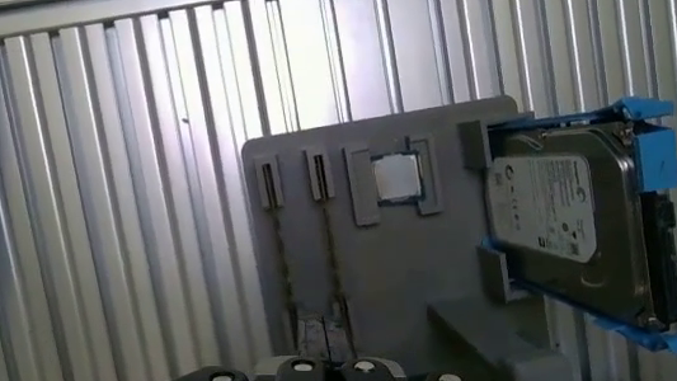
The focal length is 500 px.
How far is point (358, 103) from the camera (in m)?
0.37
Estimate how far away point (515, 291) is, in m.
0.34
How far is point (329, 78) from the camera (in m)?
0.37
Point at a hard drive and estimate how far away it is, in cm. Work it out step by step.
Location: (579, 203)
Endpoints: (580, 117), (586, 309)
Apparent size = sqrt((586 - 580)**2 + (309 - 117)**2) = 192 px
Real size ~ 10.5 cm
Depth = focal length * real size / apparent size = 500 * 10.5 / 192 = 27.3 cm
